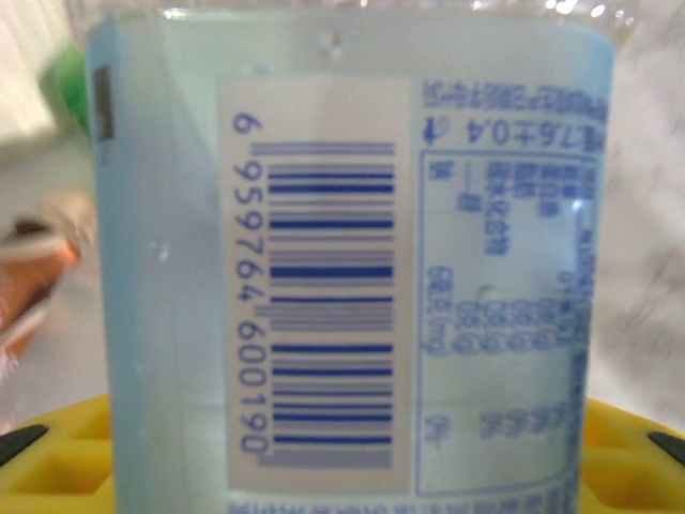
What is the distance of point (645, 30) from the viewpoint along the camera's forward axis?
0.455 metres

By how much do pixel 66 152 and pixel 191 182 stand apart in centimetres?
29.4

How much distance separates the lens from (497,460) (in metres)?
0.049

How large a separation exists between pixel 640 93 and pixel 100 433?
51.6 centimetres

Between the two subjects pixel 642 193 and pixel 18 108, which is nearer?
pixel 18 108

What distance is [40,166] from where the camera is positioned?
0.274 metres

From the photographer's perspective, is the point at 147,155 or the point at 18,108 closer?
the point at 147,155

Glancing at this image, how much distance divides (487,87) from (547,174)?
0.013 meters

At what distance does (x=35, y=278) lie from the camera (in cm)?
21.3

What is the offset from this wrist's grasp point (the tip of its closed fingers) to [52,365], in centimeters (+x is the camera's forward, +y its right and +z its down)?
(13.4, -16.0, 3.1)

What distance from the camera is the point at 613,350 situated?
0.958 feet

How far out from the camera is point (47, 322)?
0.778 feet

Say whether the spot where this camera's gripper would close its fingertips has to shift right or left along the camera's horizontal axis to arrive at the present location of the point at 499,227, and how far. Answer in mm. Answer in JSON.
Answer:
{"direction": "right", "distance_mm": 18}

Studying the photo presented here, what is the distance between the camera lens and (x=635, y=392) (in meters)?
0.282

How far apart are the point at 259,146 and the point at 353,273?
0.018 m

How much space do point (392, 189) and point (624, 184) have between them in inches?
15.55

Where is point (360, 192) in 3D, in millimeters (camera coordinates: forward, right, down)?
(47, 2, -7)

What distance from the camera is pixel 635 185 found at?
0.359 meters

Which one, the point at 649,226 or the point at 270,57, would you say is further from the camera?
the point at 649,226

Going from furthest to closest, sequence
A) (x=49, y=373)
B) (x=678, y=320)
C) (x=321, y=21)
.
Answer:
(x=678, y=320), (x=49, y=373), (x=321, y=21)

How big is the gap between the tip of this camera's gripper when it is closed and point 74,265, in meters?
0.227

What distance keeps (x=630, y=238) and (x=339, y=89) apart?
37.2 cm

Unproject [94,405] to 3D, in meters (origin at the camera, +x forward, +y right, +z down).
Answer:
(0.069, -0.041, 0.025)

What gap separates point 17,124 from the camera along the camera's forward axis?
25.1 centimetres

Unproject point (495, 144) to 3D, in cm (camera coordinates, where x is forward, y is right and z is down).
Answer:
(4.8, 1.8, -1.3)

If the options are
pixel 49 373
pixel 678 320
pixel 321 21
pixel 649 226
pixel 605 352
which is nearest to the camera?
pixel 321 21

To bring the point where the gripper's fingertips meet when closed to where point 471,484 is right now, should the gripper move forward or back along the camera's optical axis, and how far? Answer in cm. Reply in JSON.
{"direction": "back", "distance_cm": 4.6}
